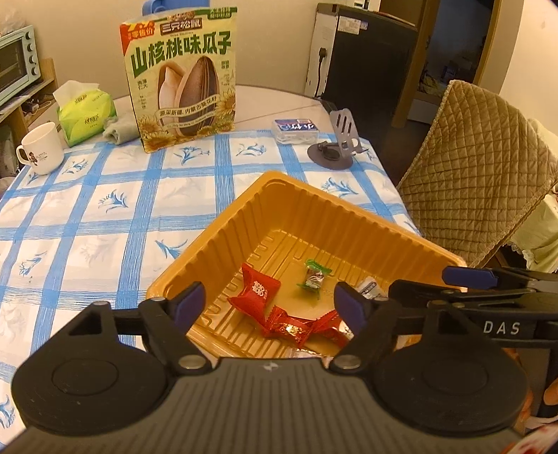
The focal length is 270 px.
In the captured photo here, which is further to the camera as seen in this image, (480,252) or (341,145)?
(480,252)

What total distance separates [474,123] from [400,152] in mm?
1750

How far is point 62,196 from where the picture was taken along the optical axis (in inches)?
13.44

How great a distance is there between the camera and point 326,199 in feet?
0.996

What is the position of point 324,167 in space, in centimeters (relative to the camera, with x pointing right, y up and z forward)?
(8.1, 10.6, 45.9)

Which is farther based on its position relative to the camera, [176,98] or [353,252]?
[176,98]

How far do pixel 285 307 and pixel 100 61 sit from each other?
4.189ft

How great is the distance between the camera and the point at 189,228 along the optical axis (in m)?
0.332

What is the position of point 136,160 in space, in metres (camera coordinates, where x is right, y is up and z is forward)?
(-0.258, 0.121, 0.422)

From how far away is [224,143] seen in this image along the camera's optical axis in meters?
0.476

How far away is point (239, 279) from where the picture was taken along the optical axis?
290 millimetres

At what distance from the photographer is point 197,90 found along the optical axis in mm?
404

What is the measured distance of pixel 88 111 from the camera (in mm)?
431

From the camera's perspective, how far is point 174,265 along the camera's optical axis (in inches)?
8.57

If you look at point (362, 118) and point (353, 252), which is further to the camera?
point (362, 118)

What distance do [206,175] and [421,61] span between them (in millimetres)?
2598

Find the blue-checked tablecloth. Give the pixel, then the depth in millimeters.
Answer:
(100,217), 324 millimeters

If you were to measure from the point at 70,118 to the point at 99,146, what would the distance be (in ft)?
0.355
